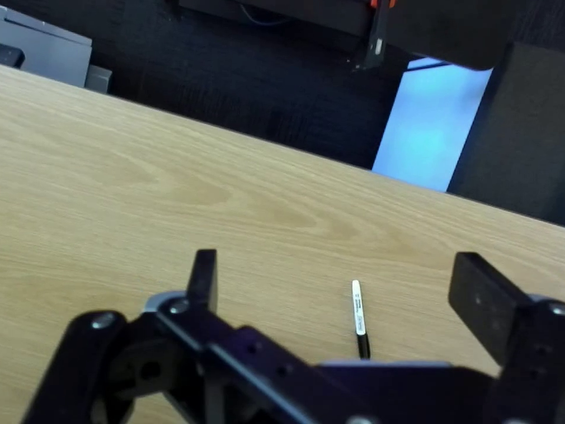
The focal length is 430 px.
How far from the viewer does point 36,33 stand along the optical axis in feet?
3.032

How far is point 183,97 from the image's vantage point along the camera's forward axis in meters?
1.315

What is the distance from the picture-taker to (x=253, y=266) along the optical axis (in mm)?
628

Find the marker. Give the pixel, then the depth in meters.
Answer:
(359, 315), 0.646 meters

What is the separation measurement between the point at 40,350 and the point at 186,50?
3.098 feet

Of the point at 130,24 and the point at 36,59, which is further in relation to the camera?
the point at 130,24

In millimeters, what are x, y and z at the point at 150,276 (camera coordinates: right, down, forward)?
(-195, 95, 627)

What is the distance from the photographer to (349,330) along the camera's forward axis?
2.177 feet

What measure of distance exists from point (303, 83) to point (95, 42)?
63.6 cm

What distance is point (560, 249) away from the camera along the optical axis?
0.636 m

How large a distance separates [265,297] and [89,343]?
1.823 feet

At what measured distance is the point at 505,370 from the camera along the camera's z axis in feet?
0.290

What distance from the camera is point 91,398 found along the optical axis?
0.081m

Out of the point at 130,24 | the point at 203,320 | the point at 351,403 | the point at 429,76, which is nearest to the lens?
the point at 351,403

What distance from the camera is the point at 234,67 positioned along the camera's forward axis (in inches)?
51.14

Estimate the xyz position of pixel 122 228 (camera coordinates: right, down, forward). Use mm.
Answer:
(-228, 23, 604)

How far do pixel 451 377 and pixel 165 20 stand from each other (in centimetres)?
136.2

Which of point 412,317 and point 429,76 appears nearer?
point 412,317
